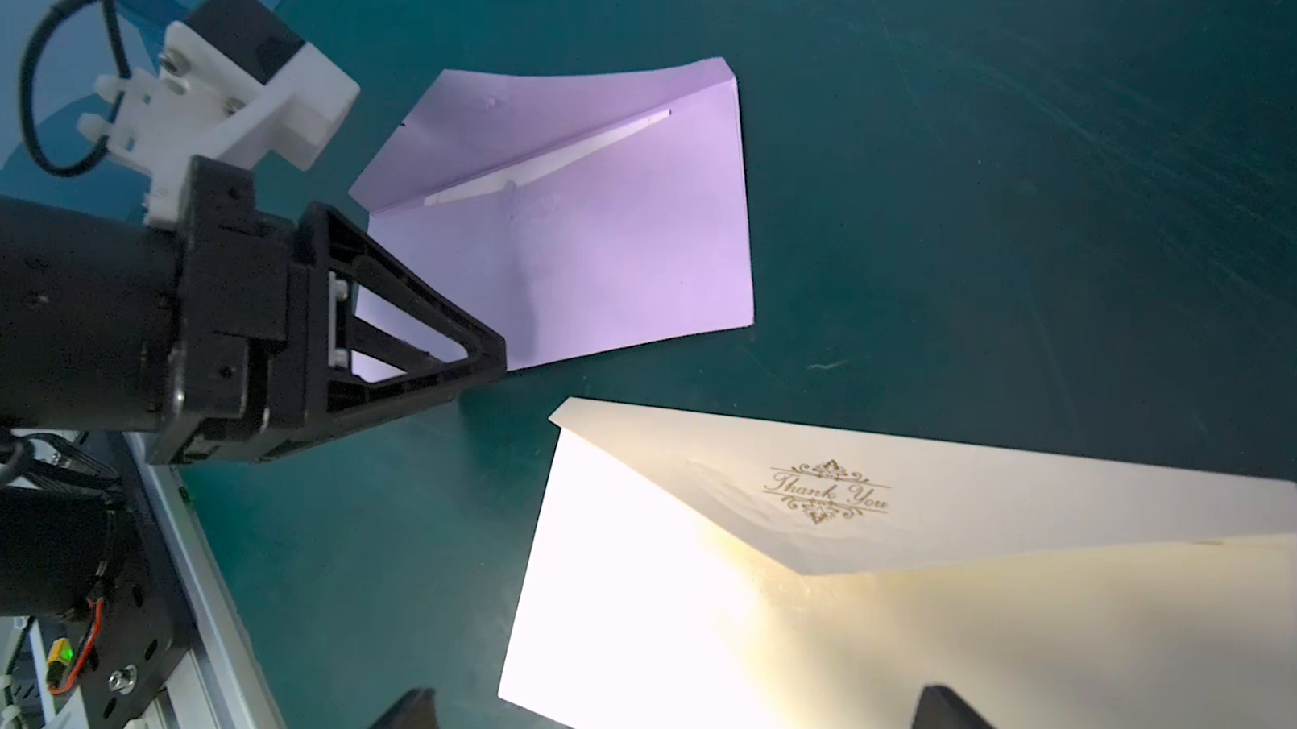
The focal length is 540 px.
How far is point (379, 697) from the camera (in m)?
0.23
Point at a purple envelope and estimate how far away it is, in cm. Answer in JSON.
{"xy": [556, 195], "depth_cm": 26.8}
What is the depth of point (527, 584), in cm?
21.5
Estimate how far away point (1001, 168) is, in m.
0.19
